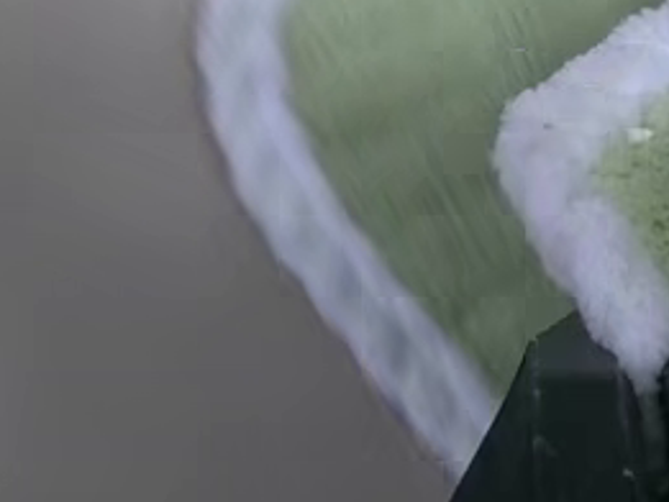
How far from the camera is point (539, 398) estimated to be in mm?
72

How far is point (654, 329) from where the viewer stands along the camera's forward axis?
7.7cm

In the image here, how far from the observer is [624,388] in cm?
7.2

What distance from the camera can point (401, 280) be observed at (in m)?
0.118

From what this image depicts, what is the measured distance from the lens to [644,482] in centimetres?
6.4

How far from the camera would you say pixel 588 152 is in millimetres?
89

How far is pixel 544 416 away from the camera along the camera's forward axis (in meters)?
0.070

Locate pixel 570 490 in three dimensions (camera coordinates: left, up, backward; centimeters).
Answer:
(-1.5, -1.6, -6.4)

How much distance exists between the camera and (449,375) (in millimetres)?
109

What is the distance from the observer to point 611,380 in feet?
0.239
